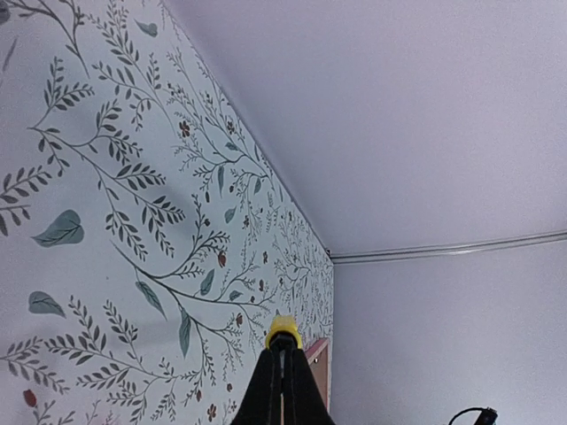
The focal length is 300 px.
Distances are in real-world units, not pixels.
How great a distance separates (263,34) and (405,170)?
1.155 feet

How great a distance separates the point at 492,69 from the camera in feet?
0.91

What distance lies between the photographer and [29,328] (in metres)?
0.10

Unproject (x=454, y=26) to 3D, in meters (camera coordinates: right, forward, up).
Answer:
(0.181, 0.238, 0.189)

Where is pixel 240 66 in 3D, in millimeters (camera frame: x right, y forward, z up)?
(-46, 314, 160)

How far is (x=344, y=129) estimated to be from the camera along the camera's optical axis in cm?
41.5

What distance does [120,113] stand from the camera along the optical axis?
0.17 m

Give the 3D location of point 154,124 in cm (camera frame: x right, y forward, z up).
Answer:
(-9.4, 20.6, 6.3)

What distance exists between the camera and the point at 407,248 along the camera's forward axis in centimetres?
93.7

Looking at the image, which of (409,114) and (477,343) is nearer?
(409,114)

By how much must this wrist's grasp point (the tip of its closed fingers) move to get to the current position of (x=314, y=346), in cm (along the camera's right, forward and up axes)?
(7.2, 50.1, -24.2)

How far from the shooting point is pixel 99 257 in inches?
5.93

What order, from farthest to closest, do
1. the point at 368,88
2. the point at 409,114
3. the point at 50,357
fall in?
the point at 409,114, the point at 368,88, the point at 50,357

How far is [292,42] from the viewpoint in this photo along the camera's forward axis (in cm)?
28.2

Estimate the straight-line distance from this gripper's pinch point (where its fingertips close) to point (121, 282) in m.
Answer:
0.12

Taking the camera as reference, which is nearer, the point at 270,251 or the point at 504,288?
the point at 270,251

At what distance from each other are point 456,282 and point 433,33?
33.46 inches

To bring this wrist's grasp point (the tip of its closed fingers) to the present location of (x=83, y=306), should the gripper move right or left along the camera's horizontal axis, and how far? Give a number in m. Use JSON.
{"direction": "left", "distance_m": 0.107}

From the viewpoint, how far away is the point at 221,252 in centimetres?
29.0

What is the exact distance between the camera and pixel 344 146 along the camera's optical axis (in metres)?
0.45

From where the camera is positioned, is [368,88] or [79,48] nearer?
[79,48]

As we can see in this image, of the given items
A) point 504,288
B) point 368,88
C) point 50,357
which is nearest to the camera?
point 50,357

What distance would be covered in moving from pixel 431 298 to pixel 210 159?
2.868 ft

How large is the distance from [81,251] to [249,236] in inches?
9.02

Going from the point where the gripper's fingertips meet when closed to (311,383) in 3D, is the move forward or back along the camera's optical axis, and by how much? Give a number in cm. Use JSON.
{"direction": "back", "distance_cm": 2.4}

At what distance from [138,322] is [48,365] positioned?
0.235 ft

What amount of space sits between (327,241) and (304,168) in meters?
0.41
